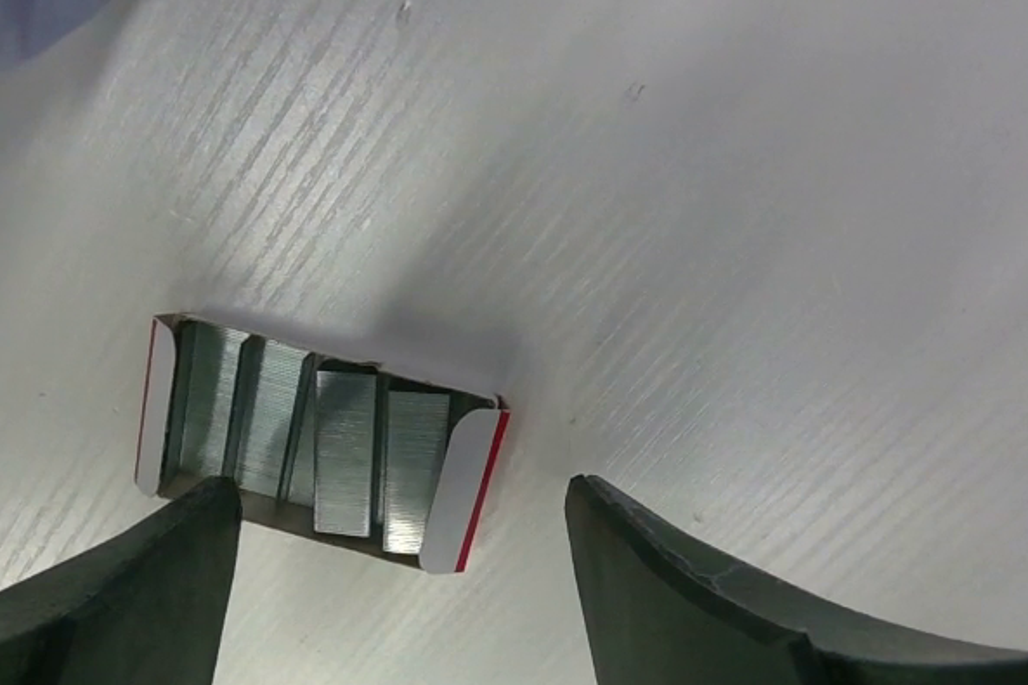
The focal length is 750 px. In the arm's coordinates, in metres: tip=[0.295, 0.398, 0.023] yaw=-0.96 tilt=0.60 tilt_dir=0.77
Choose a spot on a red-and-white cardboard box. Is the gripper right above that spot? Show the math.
Red-and-white cardboard box: pixel (475, 436)
Spot straight below the gripper: (404, 478)
Error right in the image: about 0.015 m
Error up in the image: about 0.010 m
Image right, in the arm's axes = (cos(yaw), sin(yaw)) = (cos(-0.96), sin(-0.96)) = (0.574, -0.819)
Image up, in the arm's axes = (-sin(yaw), cos(yaw)) = (0.819, 0.574)
Move = error right * image right + error up * image up = 0.015 * (0.574, -0.819) + 0.010 * (0.819, 0.574) = (0.017, -0.007) m
Target = tip + move = (0.295, 0.398) + (0.017, -0.007) = (0.312, 0.391) m
Distance to move = sqrt(0.017^2 + (-0.007)^2) = 0.018 m
Lined up (within 0.02 m)? 0.018 < 0.02, so yes
